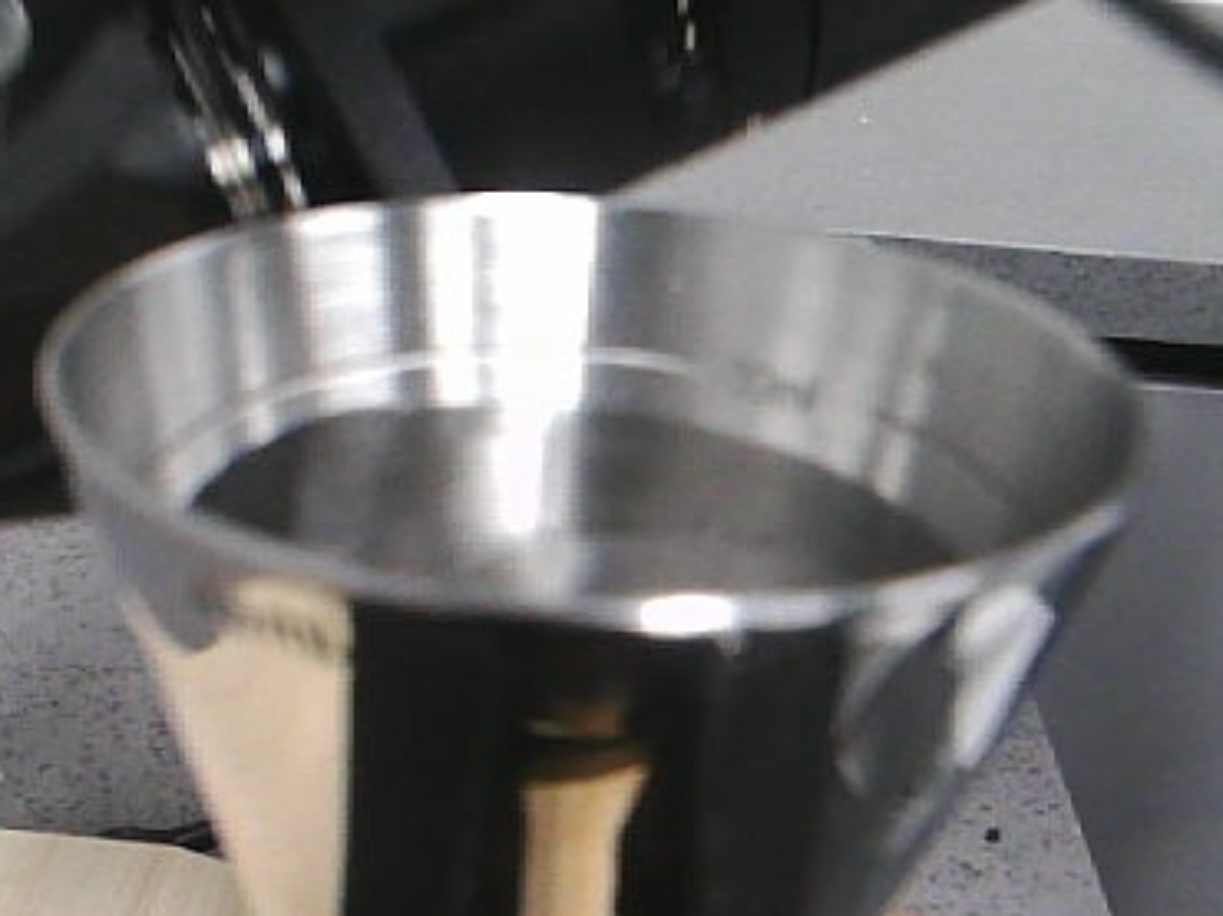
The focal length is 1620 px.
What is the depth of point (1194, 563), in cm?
80.8
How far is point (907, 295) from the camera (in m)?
0.096
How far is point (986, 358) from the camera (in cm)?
9.2
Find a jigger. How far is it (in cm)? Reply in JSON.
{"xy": [596, 563], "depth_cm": 10.2}
